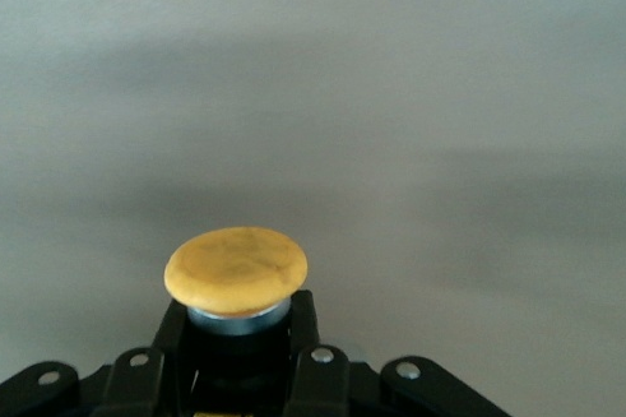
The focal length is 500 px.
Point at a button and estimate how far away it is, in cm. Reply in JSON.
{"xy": [235, 270], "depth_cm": 13.6}
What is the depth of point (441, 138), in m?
0.266
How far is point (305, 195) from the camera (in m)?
0.294
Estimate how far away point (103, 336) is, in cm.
35.7
